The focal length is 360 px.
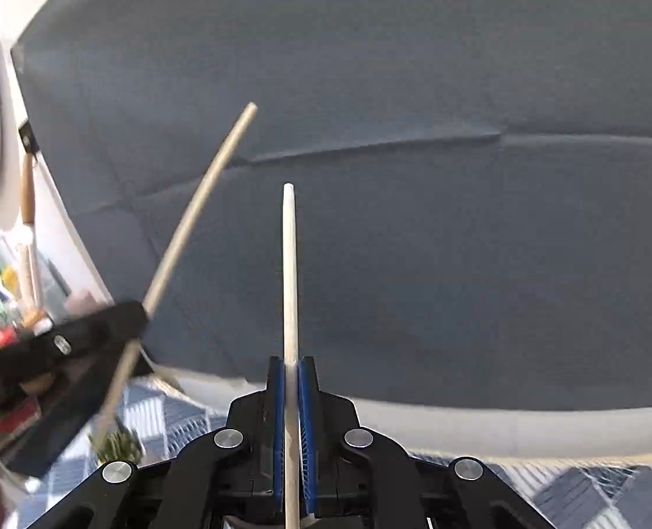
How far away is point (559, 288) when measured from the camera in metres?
0.266

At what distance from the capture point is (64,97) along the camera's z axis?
33.8cm

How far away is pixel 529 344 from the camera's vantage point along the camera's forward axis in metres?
0.306

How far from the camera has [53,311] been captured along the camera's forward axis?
583mm

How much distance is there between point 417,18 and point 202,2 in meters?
0.179

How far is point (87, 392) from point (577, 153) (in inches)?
28.63

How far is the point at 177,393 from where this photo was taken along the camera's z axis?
0.549m

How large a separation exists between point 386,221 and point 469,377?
199 millimetres

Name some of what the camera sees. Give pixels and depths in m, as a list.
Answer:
- cluttered shelf [10,293]: 0.597 m

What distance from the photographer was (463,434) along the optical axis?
0.380 metres

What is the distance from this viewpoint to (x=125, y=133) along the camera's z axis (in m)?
0.336

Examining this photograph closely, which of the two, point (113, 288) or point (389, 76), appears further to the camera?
point (113, 288)

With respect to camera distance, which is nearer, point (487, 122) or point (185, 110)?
point (487, 122)

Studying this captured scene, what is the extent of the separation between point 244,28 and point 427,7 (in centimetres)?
14.4

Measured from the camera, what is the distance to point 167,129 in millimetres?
316

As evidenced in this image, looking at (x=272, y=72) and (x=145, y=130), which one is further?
(x=145, y=130)

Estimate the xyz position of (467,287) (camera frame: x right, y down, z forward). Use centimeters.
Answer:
(12.5, 1.9, 30.0)

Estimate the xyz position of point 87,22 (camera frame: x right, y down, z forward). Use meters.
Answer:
(-0.257, -0.283, 0.269)
